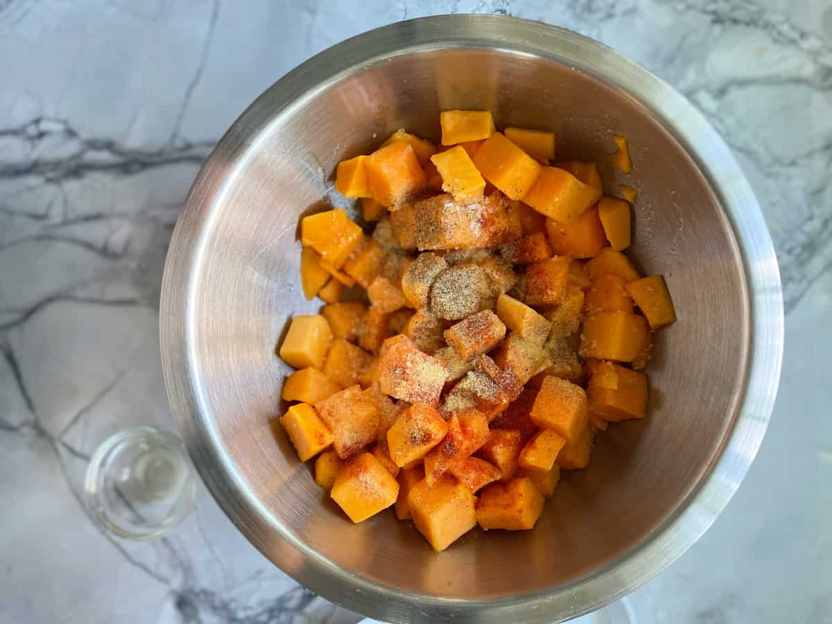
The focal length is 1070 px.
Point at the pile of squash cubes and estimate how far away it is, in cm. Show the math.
Position in the image: (467, 327)
Opposite edges: (398, 516), (541, 134)
Apparent size = sqrt((541 - 398)**2 + (516 - 134)**2) = 408 px
True size ~ 17.9 cm
Depth = focal length * true size / apparent size = 1070 * 17.9 / 408 = 46.9 cm
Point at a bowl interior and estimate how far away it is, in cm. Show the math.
Position in the image: (271, 297)
Opposite edges: (200, 234), (733, 405)
Apparent size = sqrt((733 - 200)**2 + (405 - 234)**2) = 560 px
True size ~ 23.7 cm
Depth = focal length * true size / apparent size = 1070 * 23.7 / 560 = 45.3 cm
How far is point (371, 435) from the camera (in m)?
0.47
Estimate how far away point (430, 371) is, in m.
0.46
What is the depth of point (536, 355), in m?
0.47
